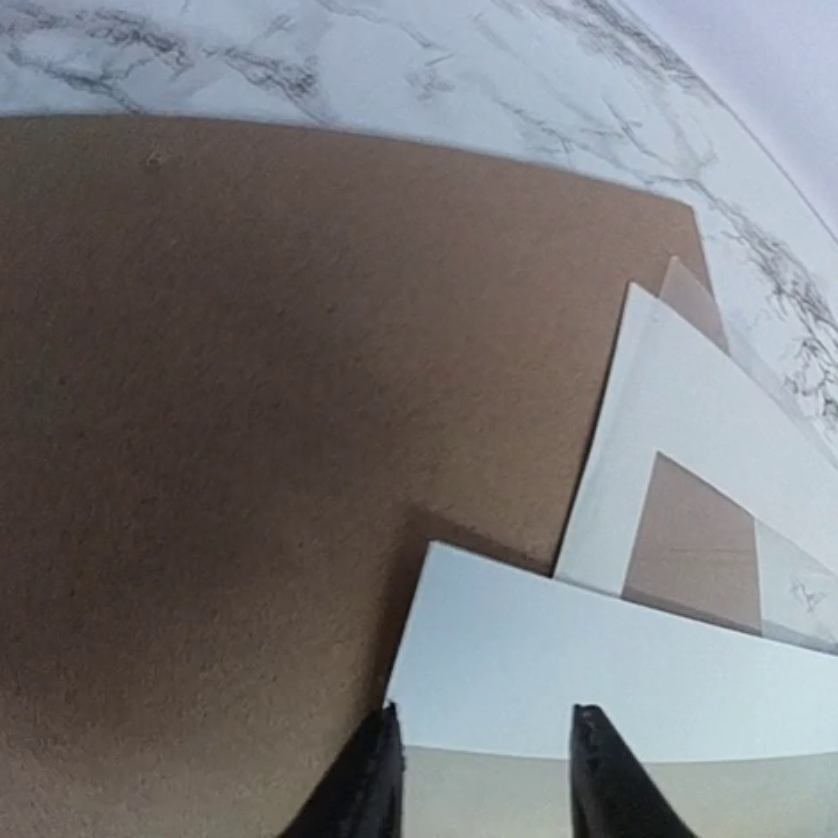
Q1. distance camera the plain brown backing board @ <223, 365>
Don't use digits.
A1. Twelve centimetres

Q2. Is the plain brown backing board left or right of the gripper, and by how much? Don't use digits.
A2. Six centimetres left

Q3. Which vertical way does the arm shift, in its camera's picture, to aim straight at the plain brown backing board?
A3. Up

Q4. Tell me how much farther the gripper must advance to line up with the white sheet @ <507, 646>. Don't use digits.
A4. Five centimetres

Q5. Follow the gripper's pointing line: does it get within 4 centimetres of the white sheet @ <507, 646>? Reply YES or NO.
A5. YES

